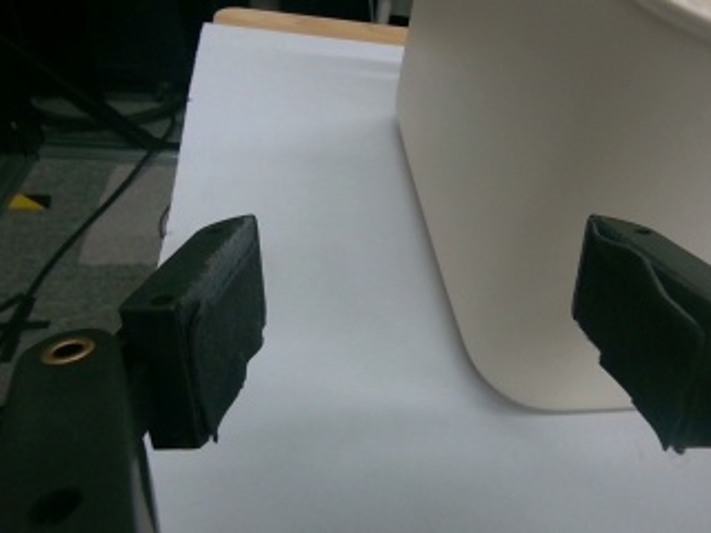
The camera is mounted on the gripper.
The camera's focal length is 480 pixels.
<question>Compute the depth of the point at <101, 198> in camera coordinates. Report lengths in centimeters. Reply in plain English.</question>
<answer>117.7 cm or so.</answer>
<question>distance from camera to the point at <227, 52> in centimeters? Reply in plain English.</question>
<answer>I'd estimate 37.3 cm.</answer>
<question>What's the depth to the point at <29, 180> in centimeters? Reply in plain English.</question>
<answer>Approximately 117.9 cm.</answer>
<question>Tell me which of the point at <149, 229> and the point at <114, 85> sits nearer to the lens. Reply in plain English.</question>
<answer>The closer one is the point at <149, 229>.</answer>
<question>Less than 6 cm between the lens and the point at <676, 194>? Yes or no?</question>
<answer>No</answer>
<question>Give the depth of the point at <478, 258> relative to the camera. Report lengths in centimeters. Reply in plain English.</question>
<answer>It's roughly 18.5 cm from the lens.</answer>
